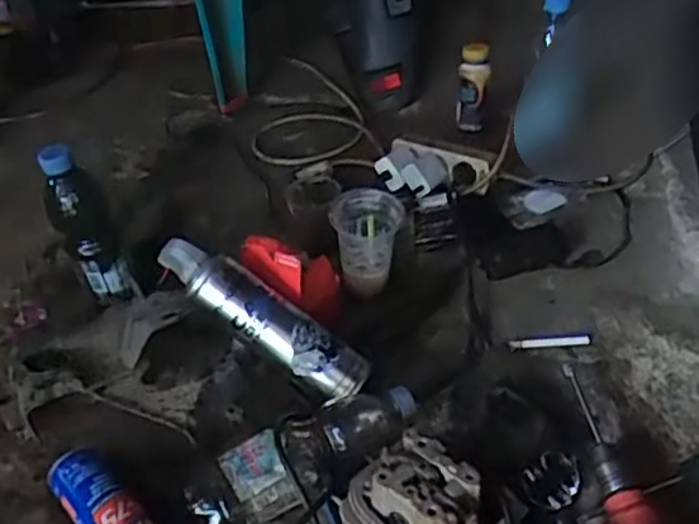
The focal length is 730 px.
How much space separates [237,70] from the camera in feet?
4.368

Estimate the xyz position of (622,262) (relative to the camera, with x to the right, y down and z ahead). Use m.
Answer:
(0.338, 0.001, 0.908)

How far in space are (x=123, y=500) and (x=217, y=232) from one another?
41.6 centimetres

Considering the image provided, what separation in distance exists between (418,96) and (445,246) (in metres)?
0.392

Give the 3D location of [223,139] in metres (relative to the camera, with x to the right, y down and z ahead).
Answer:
(-0.204, -0.198, 1.187)

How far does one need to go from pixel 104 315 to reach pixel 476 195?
50.7cm

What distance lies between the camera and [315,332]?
0.746 m

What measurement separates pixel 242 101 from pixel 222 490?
0.755 metres

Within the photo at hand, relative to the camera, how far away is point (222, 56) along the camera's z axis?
1278 millimetres

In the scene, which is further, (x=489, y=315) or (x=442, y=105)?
(x=442, y=105)

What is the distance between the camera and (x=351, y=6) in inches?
47.25

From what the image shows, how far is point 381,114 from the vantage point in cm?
120.6

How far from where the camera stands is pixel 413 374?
2.614ft

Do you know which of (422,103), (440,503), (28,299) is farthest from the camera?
(422,103)

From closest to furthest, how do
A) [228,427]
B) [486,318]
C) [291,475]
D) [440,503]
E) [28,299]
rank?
[440,503] → [291,475] → [228,427] → [486,318] → [28,299]

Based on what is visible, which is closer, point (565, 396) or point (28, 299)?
point (565, 396)

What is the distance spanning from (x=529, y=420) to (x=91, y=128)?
938 millimetres

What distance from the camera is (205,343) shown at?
0.855m

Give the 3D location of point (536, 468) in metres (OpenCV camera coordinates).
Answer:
(0.177, 0.196, 0.694)

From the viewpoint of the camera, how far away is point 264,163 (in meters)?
1.144

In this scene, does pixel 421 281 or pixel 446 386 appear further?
pixel 421 281

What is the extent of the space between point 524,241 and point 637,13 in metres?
0.485

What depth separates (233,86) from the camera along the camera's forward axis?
1.328 metres
